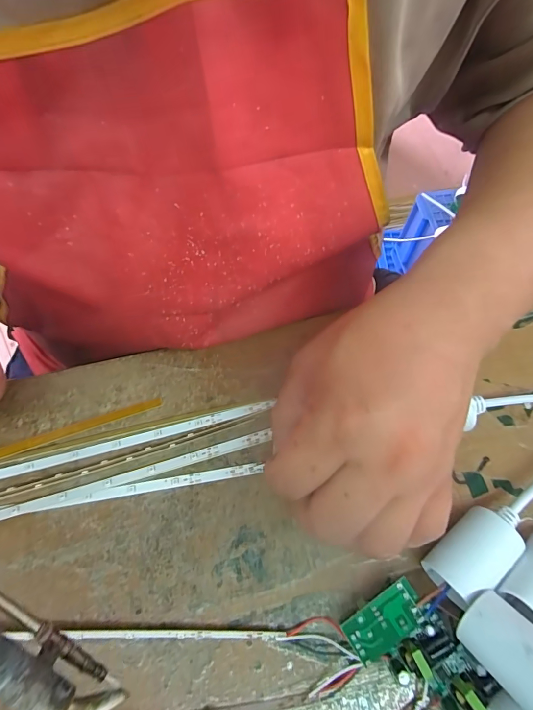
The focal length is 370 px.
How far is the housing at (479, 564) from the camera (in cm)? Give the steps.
Edges: (515, 528), (448, 597)
True size ~ 5.0 cm
Apparent size = sqrt((515 - 448)**2 + (597 - 528)**2) = 96 px
Depth = focal length * true size / apparent size = 370 * 5.0 / 96 = 19.3 cm
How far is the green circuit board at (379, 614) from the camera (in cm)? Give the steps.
Edges: (352, 649), (418, 596)
True size ~ 4.1 cm
Apparent size = sqrt((418 - 352)**2 + (649 - 596)**2) = 85 px
Depth = focal length * true size / apparent size = 370 * 4.1 / 85 = 17.8 cm
